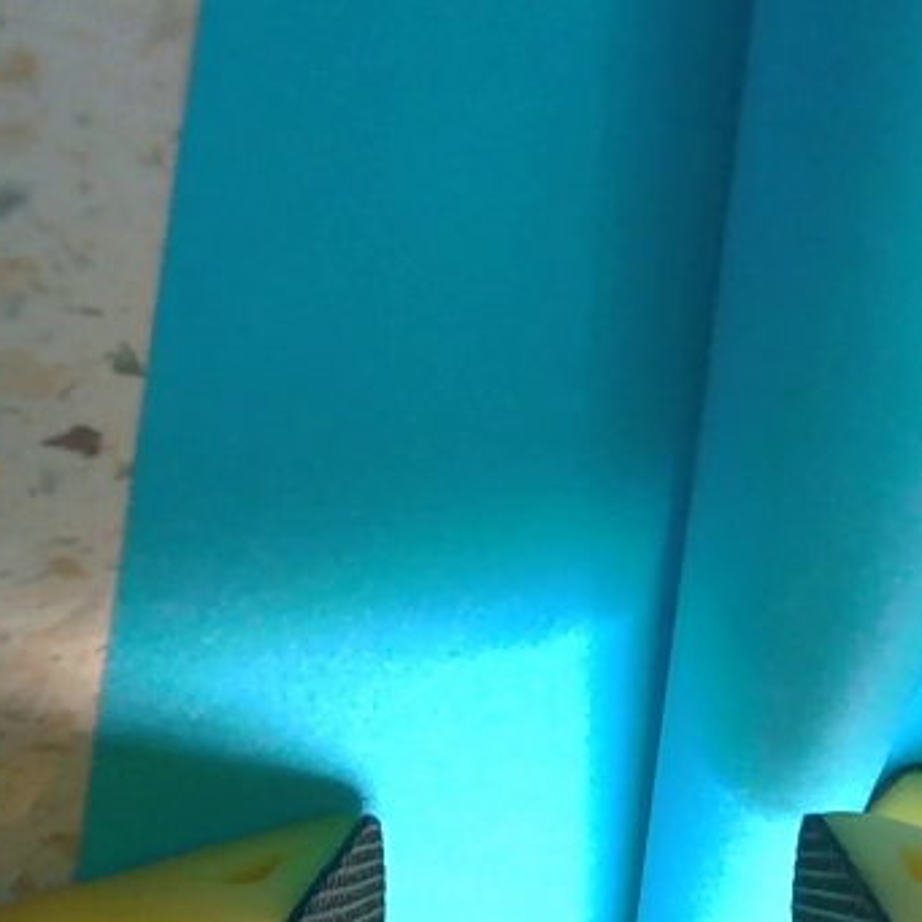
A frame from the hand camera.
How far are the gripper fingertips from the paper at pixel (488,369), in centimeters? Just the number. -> 4.8
